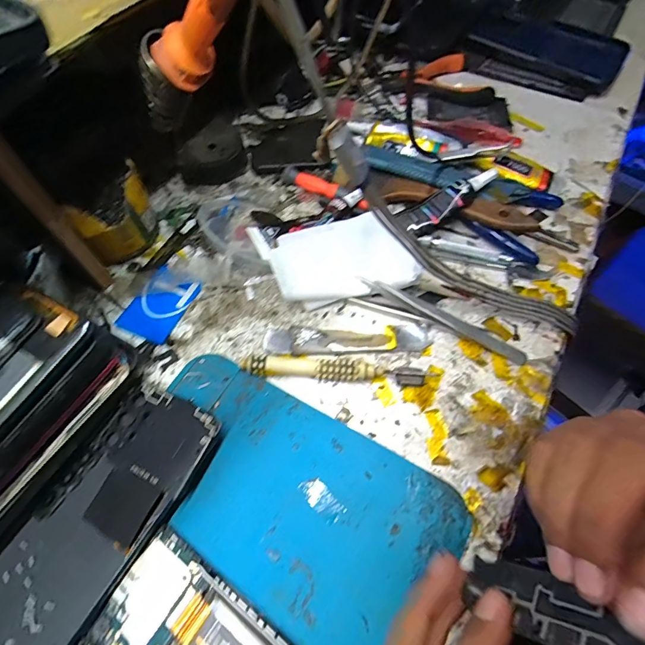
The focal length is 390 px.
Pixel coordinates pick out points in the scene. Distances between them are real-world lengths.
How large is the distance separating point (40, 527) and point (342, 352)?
0.200 metres

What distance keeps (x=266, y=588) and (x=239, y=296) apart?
18.5cm

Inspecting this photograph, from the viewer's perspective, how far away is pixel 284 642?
0.609 ft

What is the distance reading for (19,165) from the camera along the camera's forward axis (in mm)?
209

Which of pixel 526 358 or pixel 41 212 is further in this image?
pixel 526 358

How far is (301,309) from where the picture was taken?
11.29 inches

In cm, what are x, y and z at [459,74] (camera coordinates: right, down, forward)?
(15.4, -27.9, 43.7)

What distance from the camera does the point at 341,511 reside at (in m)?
0.218

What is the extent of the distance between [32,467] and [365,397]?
7.39 inches

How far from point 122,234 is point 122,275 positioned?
0.105 ft

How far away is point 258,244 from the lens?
0.285 m

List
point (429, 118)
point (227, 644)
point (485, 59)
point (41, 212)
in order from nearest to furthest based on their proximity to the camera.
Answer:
point (227, 644), point (41, 212), point (429, 118), point (485, 59)

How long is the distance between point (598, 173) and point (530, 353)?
0.213 meters

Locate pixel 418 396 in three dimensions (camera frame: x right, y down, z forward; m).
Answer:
(0.062, 0.048, 0.251)

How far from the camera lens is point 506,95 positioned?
42.8cm

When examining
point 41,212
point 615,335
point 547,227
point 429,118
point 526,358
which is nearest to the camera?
point 41,212

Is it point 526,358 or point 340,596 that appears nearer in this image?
point 340,596

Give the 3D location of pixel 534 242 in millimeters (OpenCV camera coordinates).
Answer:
(172, -65, 315)

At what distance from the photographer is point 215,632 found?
185mm

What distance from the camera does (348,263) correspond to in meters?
0.286

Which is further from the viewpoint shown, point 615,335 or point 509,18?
point 615,335

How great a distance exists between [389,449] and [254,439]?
0.083 meters

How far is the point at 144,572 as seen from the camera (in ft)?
0.658
